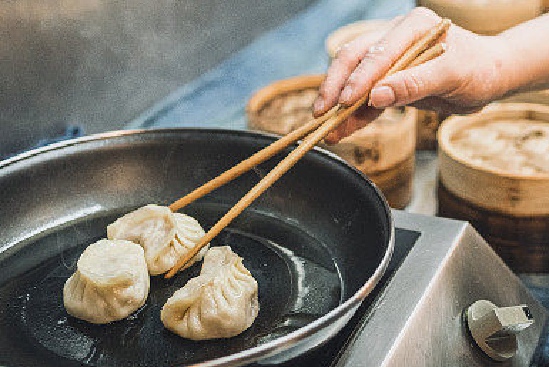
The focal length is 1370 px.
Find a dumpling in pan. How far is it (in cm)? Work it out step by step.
Location: (160, 236)
Opposite edges: (110, 224), (208, 249)
Size in the image = sqrt((208 - 110)^2 + (249 - 224)^2) = 101 px
True size ≈ 6.2 cm
Depth = focal length * true size / size in the image = 1370 * 6.2 / 101 = 84.1 cm
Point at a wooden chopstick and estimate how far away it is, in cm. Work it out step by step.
Location: (308, 142)
Opposite edges: (166, 276), (448, 24)
Size in the image = sqrt((448 - 166)^2 + (276 - 24)^2) = 378 px
True size ≈ 23.8 cm
Depth = focal length * true size / size in the image = 1370 * 23.8 / 378 = 86.3 cm
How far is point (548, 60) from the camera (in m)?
0.966
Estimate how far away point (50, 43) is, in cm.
106.8
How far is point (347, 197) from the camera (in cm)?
86.2
